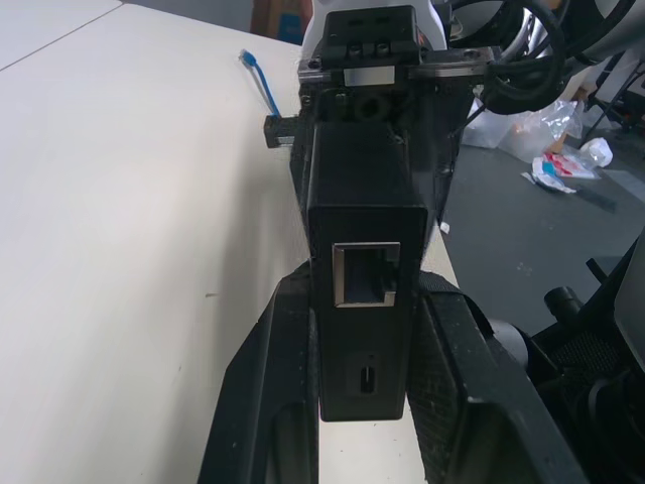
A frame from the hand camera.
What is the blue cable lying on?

The white tabletop

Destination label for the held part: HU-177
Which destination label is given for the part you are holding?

The destination label is HU-177.

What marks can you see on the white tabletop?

The plain white surface has a few small dark specks or scuffs.

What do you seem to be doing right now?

I seem to be holding a black device with a network port, perhaps so a cable can be plugged in.

Guess how far the box at pixel x=363, y=221 is from the lens.

6.8 cm.

